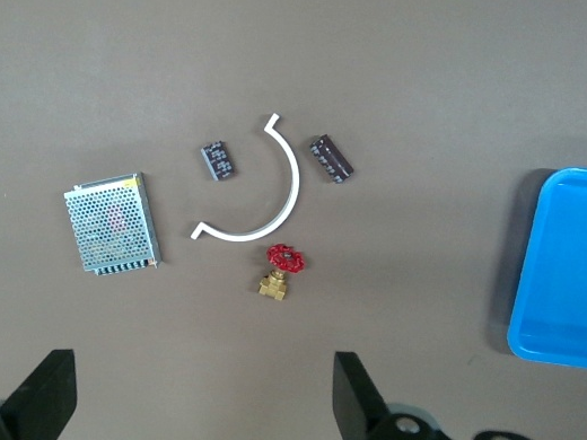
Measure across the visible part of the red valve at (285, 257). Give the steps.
Actual span ≈ 5.3 cm
Edges: (267, 251), (304, 264)
Span in pixels = √((304 − 267)² + (264 − 251)²) = 39 px
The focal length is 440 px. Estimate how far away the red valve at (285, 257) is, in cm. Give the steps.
Depth = focal length × actual span / span in pixels = 440 × 5.3 / 39 = 59.8 cm
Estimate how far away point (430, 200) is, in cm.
59.3
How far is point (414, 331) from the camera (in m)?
0.622
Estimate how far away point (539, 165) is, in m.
0.580
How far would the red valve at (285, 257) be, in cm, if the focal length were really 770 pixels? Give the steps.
Depth = focal length × actual span / span in pixels = 770 × 5.3 / 39 = 104.6 cm
